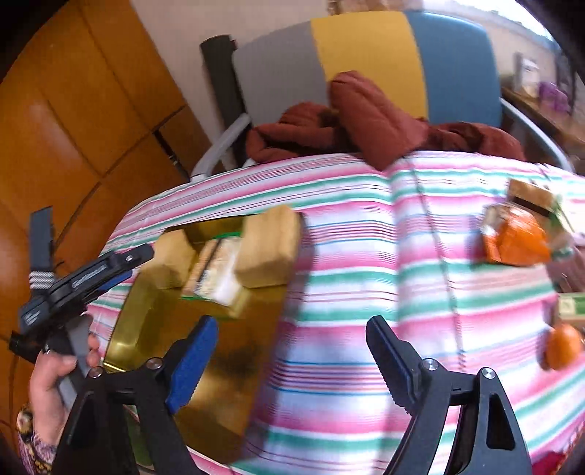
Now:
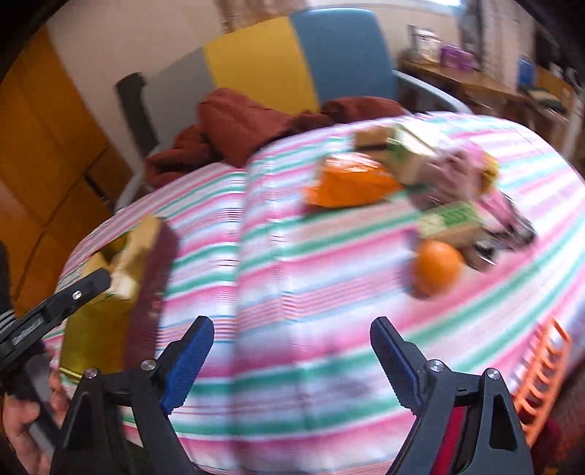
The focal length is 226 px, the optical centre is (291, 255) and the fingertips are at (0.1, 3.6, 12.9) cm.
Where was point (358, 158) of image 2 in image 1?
[527, 217]
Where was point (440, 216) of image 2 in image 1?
[574, 301]
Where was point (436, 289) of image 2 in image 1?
[560, 365]
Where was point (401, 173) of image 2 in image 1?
[548, 242]
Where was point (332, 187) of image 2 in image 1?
[504, 242]
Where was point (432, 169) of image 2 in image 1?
[573, 250]
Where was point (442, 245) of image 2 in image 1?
[575, 331]
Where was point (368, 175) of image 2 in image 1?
[533, 240]
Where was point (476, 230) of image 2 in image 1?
out of view
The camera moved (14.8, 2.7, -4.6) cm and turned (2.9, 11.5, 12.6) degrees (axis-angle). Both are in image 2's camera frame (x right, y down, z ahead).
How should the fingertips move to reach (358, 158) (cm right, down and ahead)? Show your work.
In image 1: (527, 217)
Lens distortion: too large to triangulate
Depth by eye ≈ 24.3 cm
Right of the camera ≈ 8.0 cm
Down from the camera ≈ -11.6 cm
From the fingertips = (right, down, depth) - fingertips = (8.0, -11.6, 24.3) - (0.1, 3.6, 12.9) = (7.9, -15.2, 11.4) cm
If I closed now, would that point be between the fingertips? no
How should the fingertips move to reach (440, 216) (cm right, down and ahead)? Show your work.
In image 1: (574, 301)
Lens distortion: too large to triangulate
Depth by eye ≈ 19.1 cm
Right of the camera ≈ 15.1 cm
Down from the camera ≈ -4.0 cm
From the fingertips = (right, down, depth) - fingertips = (15.1, -4.0, 19.1) - (0.1, 3.6, 12.9) = (15.0, -7.6, 6.2) cm
If I closed now, would that point be between the fingertips? no
